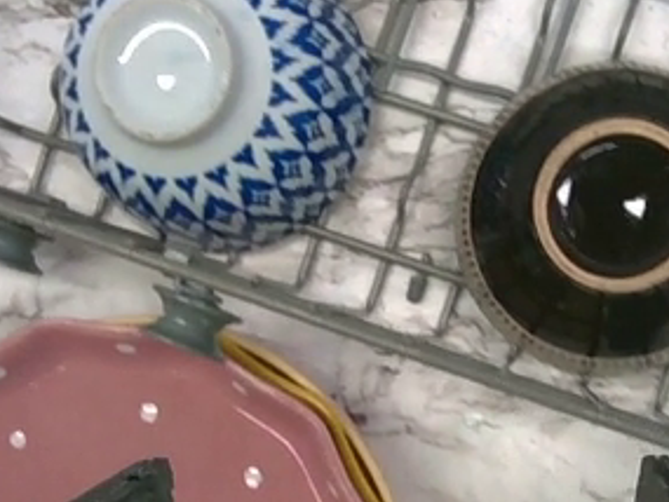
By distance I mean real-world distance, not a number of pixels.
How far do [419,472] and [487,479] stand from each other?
2.7 centimetres

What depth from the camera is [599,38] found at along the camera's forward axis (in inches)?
13.88

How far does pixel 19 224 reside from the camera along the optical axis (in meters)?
0.358

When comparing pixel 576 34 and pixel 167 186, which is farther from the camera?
pixel 576 34

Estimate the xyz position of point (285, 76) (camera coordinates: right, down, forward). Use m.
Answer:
(-0.016, -0.058, 0.322)

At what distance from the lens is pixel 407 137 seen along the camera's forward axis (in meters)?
0.365

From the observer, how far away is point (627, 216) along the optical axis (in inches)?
10.93

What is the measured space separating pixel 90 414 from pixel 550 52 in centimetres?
21.5

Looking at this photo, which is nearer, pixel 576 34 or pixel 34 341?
pixel 34 341

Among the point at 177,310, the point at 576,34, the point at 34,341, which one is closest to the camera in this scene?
the point at 177,310

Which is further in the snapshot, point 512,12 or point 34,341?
point 512,12

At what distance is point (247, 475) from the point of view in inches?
12.52

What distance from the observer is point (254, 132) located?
12.65 inches

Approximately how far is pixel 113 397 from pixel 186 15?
0.432 feet

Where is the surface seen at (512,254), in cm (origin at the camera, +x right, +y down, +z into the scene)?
(5.8, 0.1, 29.7)

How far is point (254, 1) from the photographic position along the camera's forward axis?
0.324 m

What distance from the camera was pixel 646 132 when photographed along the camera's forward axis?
0.278 metres

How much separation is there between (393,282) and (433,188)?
4.0cm

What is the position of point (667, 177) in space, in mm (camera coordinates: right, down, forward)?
(102, -23, 276)

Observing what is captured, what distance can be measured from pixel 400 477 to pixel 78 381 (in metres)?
0.124

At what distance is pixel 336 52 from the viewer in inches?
13.26

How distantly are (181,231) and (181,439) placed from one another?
76 millimetres

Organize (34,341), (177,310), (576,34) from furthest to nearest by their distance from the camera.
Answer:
(576,34) → (34,341) → (177,310)
